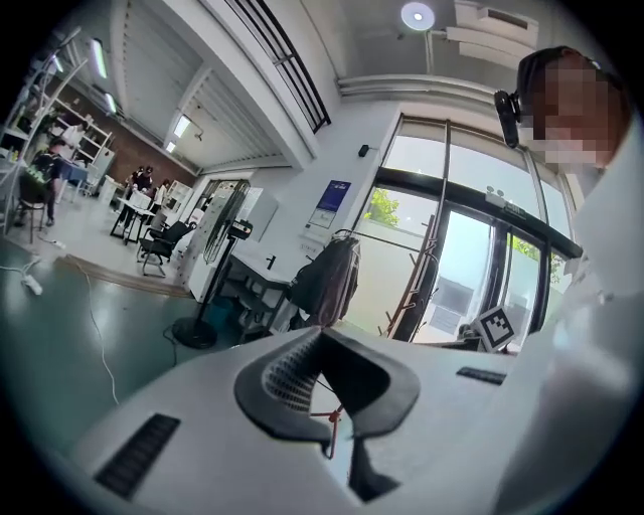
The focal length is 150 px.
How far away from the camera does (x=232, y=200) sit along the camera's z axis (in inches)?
42.03

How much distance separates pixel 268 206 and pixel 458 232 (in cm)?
248.2

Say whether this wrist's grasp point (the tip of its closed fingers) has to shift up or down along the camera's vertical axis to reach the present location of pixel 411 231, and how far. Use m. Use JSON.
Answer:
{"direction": "up", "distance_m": 0.317}

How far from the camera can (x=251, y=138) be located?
2.287 m

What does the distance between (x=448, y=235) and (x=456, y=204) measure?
0.461 meters

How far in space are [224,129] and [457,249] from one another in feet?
13.818

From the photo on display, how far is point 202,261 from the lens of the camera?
5.603 feet

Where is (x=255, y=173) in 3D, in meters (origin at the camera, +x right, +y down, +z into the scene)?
(-1.363, -1.699, 2.851)

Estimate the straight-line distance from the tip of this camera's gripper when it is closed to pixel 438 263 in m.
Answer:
1.401

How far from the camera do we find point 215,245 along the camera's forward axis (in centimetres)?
105.2

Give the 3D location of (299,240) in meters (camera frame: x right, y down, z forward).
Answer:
(-0.245, -0.154, 1.812)

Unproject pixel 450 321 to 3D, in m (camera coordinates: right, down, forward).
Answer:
(1.333, 0.693, 1.188)

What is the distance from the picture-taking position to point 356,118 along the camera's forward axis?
2.210 metres

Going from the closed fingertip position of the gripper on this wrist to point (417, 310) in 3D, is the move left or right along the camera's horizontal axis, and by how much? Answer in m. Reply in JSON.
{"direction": "right", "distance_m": 0.989}

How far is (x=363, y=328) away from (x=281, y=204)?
1.989m

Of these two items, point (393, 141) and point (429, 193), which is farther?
point (393, 141)

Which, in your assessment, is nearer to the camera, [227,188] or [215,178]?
[227,188]

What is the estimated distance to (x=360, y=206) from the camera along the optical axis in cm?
185.4

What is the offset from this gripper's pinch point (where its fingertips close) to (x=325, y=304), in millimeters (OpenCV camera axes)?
(36, 328, 995)

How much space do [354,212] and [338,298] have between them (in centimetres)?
107.8

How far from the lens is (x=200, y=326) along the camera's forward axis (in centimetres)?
113.1

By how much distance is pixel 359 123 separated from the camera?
83.81 inches

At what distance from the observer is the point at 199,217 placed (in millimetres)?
3050

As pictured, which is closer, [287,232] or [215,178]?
[287,232]

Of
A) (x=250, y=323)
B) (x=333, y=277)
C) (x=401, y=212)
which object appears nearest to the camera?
(x=333, y=277)

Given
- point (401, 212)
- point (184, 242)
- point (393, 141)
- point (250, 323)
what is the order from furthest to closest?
point (184, 242)
point (393, 141)
point (401, 212)
point (250, 323)

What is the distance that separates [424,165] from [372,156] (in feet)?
2.969
